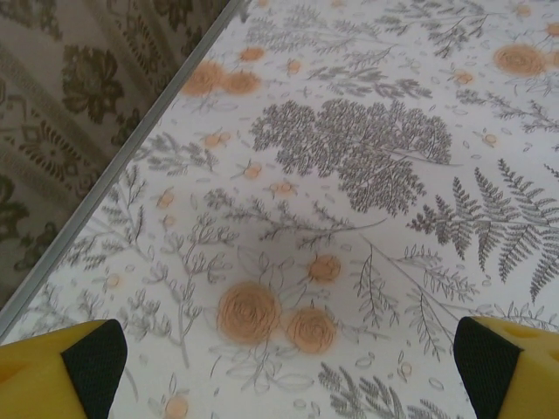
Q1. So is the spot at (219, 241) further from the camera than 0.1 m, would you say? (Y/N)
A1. Y

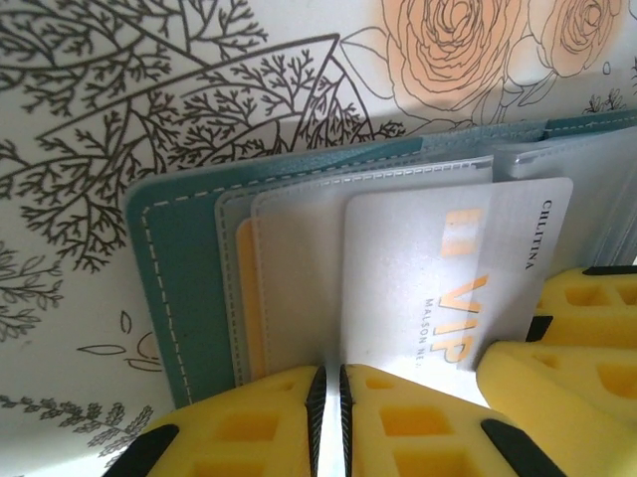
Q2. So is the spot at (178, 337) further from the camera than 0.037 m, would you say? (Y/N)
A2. Y

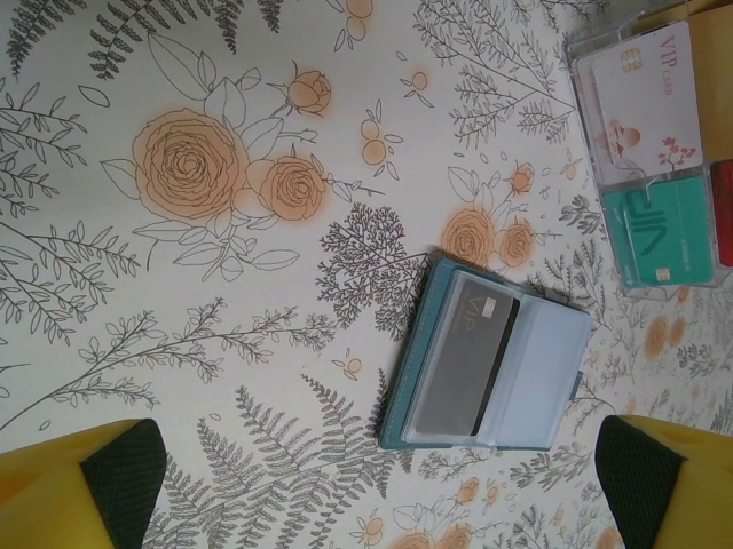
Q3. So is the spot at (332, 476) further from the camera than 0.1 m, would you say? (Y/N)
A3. Y

